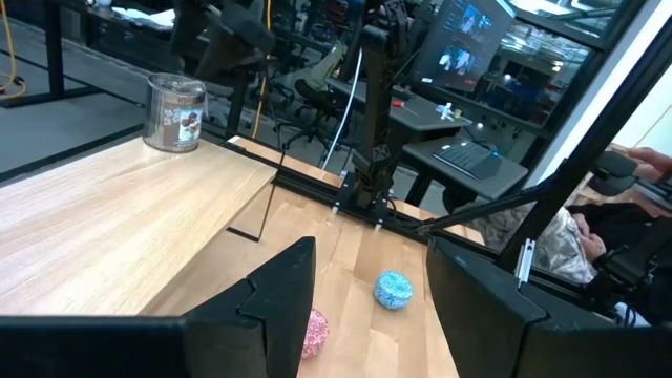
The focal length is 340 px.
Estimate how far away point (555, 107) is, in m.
3.484
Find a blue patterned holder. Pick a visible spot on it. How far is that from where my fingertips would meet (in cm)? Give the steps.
Where the fingertips would meet: at (370, 252), depth ≈ 11.0 cm
Blue patterned holder: at (393, 293), depth ≈ 55.7 cm
Ahead = object depth − fingertip depth = 55.7 − 11.0 = 44.7 cm
Right of the fingertips ≈ 7.9 cm
Down from the fingertips ≈ 14.6 cm
Straight-line distance = √(ahead² + right² + down²) = √(44.7² + 7.9² + 14.6²) = 47.7 cm
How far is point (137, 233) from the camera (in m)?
0.335
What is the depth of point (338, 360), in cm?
45.7
